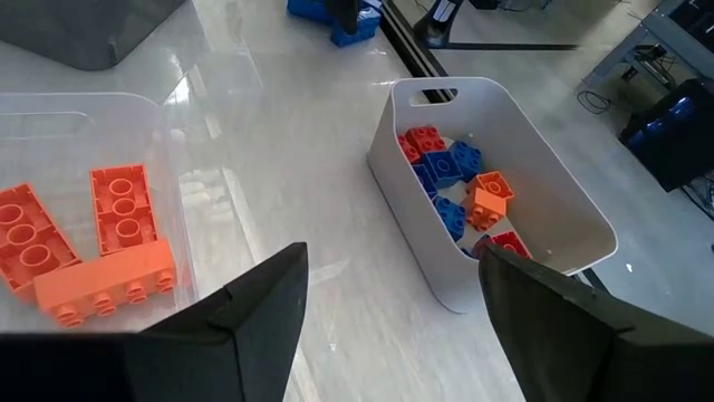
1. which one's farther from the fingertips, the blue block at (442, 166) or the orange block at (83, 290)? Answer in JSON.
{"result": "blue block"}
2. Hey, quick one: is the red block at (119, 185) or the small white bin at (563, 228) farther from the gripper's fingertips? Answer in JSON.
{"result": "small white bin"}
